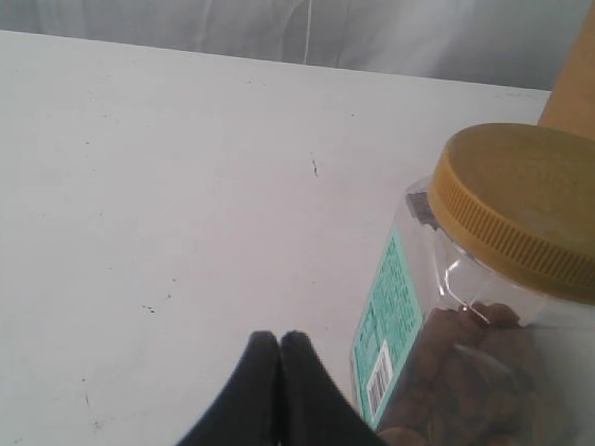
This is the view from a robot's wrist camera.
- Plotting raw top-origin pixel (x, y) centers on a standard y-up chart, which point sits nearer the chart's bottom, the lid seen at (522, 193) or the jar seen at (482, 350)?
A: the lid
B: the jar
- A
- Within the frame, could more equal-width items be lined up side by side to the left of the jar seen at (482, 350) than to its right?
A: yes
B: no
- A
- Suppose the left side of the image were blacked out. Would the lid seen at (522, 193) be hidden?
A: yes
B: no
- B
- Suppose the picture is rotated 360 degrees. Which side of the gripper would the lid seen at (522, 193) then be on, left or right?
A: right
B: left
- A
